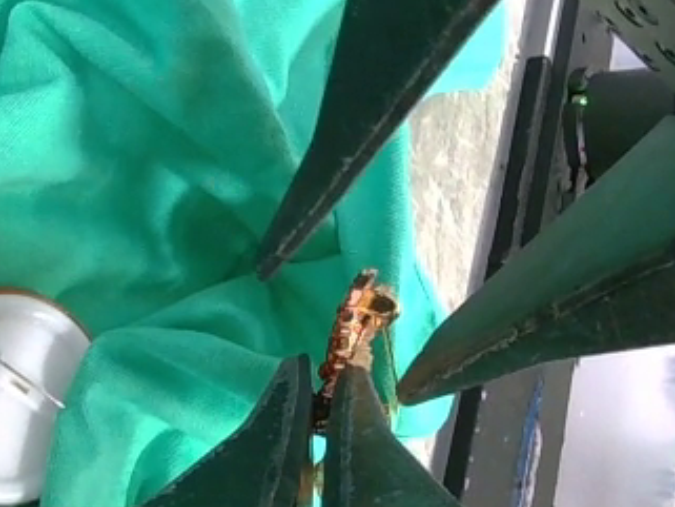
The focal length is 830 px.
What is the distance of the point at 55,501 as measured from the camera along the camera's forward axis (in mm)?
162

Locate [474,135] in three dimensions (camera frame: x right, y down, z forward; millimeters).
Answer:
(62, -53, 372)

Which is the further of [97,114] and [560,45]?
[560,45]

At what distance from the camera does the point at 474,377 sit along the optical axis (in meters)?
0.145

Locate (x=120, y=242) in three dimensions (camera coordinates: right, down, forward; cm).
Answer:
(-4.9, -0.2, 19.0)

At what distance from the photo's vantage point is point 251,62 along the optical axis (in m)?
0.179

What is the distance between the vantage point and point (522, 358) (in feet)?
0.444

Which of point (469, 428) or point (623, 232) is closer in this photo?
point (623, 232)

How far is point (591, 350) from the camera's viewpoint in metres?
0.126

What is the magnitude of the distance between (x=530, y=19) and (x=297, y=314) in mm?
298

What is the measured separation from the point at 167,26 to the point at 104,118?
25 mm

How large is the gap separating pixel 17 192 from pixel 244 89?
0.167 ft

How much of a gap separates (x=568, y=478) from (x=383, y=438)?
0.412m

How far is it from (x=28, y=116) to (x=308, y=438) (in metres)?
0.087

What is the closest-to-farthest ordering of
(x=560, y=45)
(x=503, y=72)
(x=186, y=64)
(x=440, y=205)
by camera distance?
(x=186, y=64) < (x=440, y=205) < (x=503, y=72) < (x=560, y=45)

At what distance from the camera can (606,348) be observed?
124mm

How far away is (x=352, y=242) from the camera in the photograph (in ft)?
0.649

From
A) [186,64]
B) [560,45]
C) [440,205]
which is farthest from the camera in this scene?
[560,45]

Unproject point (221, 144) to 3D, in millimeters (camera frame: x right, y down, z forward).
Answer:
(-26, -24, 186)

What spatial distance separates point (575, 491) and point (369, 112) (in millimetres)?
433

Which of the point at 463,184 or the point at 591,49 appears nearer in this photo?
the point at 463,184

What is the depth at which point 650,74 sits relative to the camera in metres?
0.444

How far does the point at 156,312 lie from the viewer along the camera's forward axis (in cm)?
19.1
